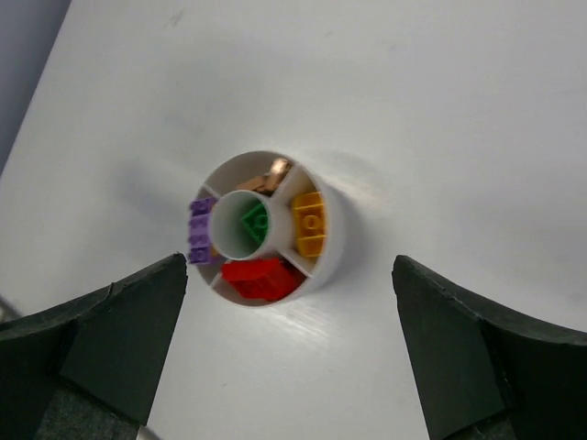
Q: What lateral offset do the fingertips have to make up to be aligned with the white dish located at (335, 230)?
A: Right: 3.5cm
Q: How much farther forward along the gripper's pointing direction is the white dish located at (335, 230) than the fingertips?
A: 12.0cm
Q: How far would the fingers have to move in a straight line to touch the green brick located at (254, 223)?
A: 20.8cm
